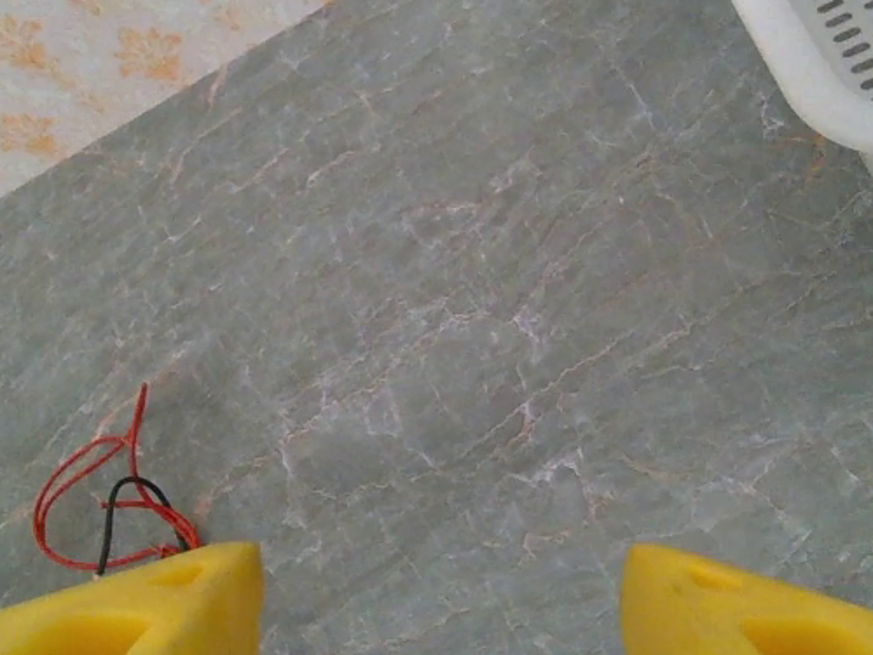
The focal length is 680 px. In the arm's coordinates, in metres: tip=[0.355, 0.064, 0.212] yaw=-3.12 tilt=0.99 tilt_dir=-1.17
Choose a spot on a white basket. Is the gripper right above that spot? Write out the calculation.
White basket: pixel (872, 27)
Going straight down, the gripper lands at: (700, 613)
Gap right in the picture ≈ 0.108 m
Gap up in the picture ≈ 0.231 m
Picture right, in the arm's axes = (cos(yaw), sin(yaw)) = (cos(-3.12), sin(-3.12)) = (-1.000, -0.022)
Picture up, in the arm's axes = (-sin(yaw), cos(yaw)) = (0.022, -1.000)
Move = gap right × picture right + gap up × picture up = 0.108 × (-1.000, -0.022) + 0.231 × (0.022, -1.000) = (-0.103, -0.233) m
Target = tip + move = (0.355, 0.064) + (-0.103, -0.233) = (0.252, -0.169) m
Length of the move = √((-0.103)² + (-0.233)²) = 0.255 m
Lined up (within 0.02 m)? 0.255 ≥ 0.02, so no
